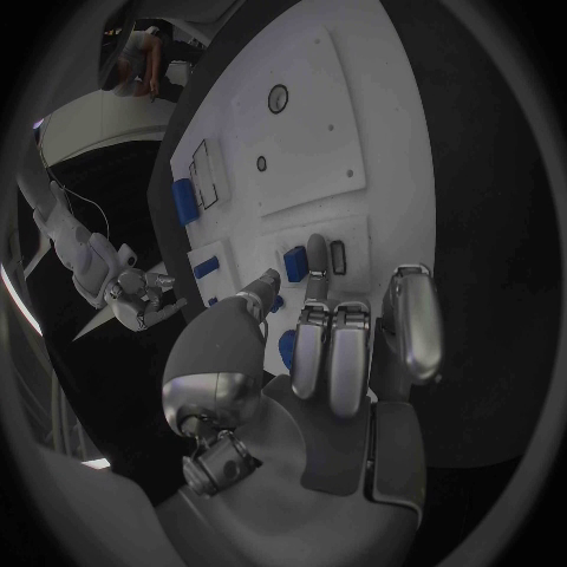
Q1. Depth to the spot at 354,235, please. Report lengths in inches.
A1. 4.3 inches

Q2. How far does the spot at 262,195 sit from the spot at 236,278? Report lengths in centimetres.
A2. 11.5 centimetres

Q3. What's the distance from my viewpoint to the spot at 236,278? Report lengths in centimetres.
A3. 22.9 centimetres

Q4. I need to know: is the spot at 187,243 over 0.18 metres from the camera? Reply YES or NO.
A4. YES

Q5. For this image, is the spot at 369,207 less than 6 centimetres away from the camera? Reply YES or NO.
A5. NO

